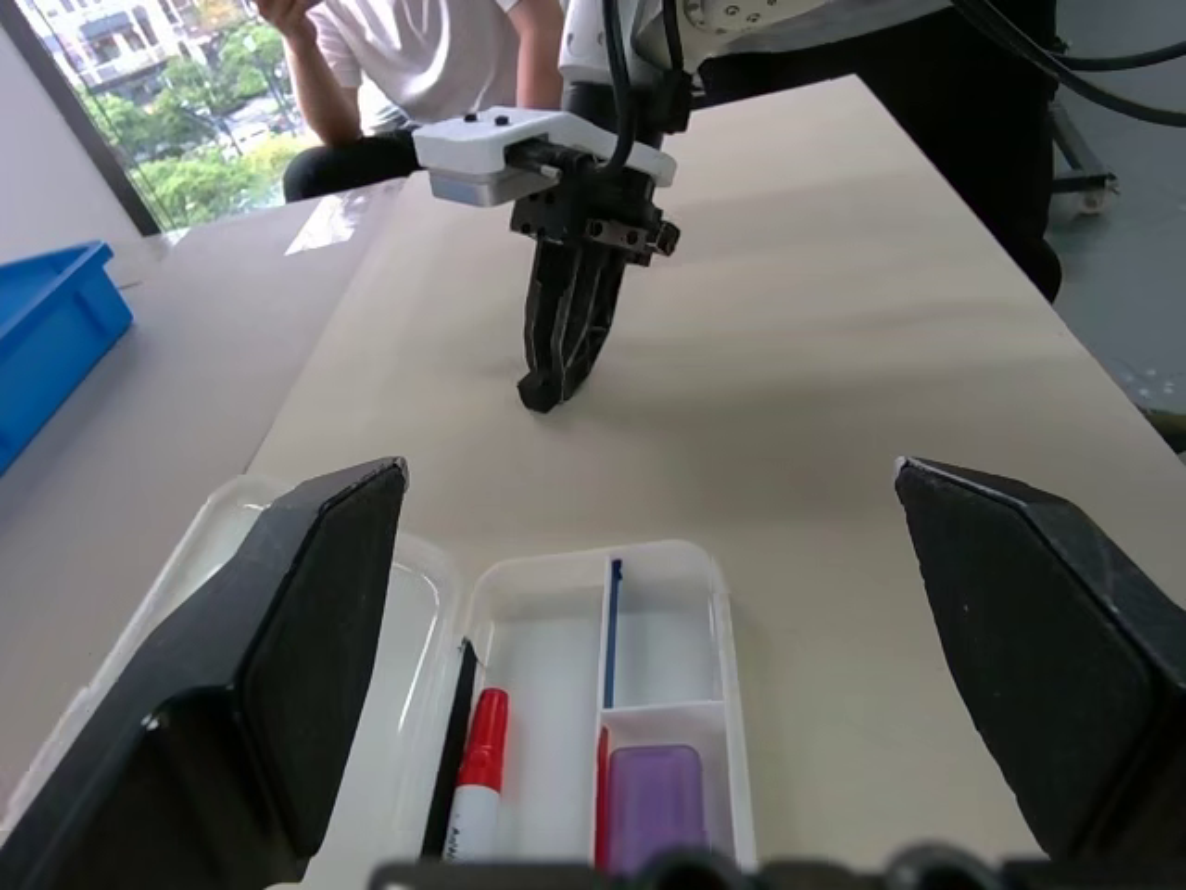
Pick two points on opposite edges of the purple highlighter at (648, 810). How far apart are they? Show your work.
Physical size ≈ 2.4 cm
Endpoints: (610, 810), (703, 810)
Apparent size = 703 - 610 = 93 px
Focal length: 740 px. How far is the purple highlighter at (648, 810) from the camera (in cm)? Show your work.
Distance from the camera = focal length × physical size / apparent size = 740 × 2.4 / 93 = 19.1 cm
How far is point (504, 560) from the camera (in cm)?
27.4
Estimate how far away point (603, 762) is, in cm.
20.7
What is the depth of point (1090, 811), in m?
0.065
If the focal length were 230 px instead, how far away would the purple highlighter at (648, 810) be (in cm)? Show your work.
Distance from the camera = focal length × physical size / apparent size = 230 × 2.4 / 93 = 5.9 cm
